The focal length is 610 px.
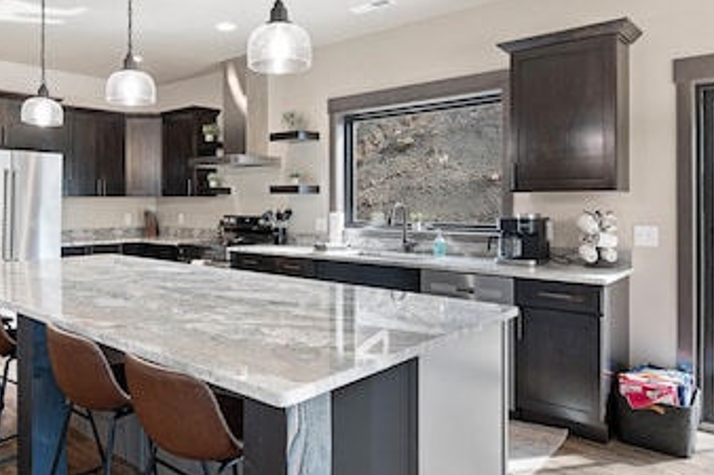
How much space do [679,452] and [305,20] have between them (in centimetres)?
360

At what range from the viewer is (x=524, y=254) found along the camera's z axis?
3.92 meters

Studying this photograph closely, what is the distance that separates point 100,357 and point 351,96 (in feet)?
12.0

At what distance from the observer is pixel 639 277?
3.81 m

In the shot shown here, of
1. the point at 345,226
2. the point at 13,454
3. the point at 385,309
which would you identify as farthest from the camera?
the point at 345,226

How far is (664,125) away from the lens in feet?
12.1

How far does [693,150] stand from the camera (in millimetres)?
3609

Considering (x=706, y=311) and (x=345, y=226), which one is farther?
(x=345, y=226)

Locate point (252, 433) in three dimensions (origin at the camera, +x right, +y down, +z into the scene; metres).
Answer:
(-0.26, 0.47, 1.47)

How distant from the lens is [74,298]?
93.8 inches

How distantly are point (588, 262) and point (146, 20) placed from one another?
140 inches

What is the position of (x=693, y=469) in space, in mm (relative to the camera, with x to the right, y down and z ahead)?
(1614, 1119, 3220)

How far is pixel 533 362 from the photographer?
11.9 ft

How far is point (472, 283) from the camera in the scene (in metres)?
3.79

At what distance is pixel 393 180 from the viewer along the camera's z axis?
510 cm

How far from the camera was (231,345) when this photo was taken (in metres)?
1.71

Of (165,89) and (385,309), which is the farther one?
(165,89)

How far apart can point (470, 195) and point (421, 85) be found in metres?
0.91

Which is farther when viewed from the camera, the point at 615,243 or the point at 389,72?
the point at 389,72

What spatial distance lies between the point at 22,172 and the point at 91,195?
96cm

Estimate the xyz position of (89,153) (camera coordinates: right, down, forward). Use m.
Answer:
(-2.77, -0.87, 6.01)

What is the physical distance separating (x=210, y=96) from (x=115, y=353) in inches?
177

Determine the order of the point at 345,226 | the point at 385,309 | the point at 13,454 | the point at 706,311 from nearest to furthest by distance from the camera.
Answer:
the point at 385,309, the point at 13,454, the point at 706,311, the point at 345,226
